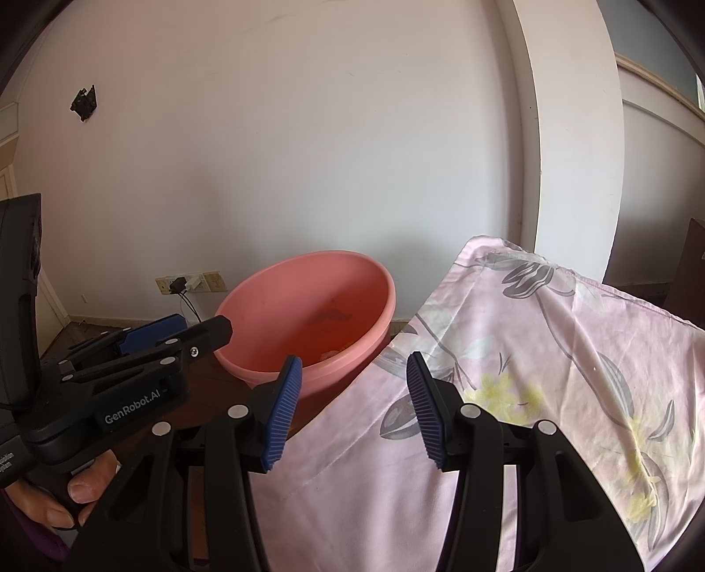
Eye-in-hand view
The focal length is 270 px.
**Question:** Distance to the pink bucket at (308, 303) exceeds distance to the pink floral cloth at (529, 352) by how much, in inches? Return JSON.
**Answer:** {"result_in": 8.3}

**Question:** what depth is point (353, 481) at
(Unit: inches) Return JSON.
**Answer:** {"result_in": 6.2}

**Question:** How much extra distance from the camera does point (586, 308) have compared with point (272, 505), in inches? Return JSON.
**Answer:** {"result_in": 3.7}

**Question:** For this image, is point (202, 432) less than 2 in away from the camera? Return JSON.
**Answer:** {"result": false}

**Question:** distance the pink bucket at (308, 303) and the pink floral cloth at (529, 352)
(Unit: inches) Return JSON.
**Answer:** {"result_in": 12.8}

**Question:** the camera and point (557, 240) less than 9 in apart? Return JSON.
**Answer:** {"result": false}

**Question:** How far does the camera sit from point (363, 367), in inches? Return JSON.
**Answer:** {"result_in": 9.8}

**Question:** what depth is point (511, 181) at
(Unit: inches) Return JSON.
**Answer:** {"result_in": 22.2}

